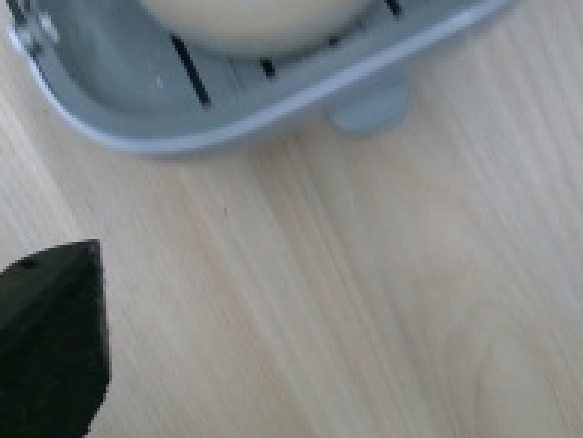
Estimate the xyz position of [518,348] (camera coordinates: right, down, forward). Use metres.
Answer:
(0.076, 0.043, 0.215)

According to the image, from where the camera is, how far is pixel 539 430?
8.65 inches

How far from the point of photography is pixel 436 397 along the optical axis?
21.6 cm

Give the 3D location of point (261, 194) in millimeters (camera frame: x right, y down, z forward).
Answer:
(-9, -7, 205)

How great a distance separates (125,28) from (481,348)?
149 mm

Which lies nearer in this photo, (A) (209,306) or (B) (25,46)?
(B) (25,46)

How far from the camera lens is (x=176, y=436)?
21.3 cm

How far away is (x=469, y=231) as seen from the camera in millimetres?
209

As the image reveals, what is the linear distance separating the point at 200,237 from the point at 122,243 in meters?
0.024

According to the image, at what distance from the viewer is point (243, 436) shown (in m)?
0.214

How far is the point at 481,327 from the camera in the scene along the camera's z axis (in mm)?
214

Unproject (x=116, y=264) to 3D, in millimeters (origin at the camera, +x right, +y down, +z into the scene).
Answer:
(-54, 14, 205)

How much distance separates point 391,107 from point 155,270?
87 millimetres

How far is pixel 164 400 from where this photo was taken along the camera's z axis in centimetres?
21.1

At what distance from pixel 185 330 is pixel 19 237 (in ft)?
0.190

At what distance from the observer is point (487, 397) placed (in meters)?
0.217

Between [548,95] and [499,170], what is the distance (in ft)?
0.092

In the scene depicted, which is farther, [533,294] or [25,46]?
[533,294]

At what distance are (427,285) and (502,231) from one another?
0.099ft

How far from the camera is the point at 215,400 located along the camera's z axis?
0.696 ft
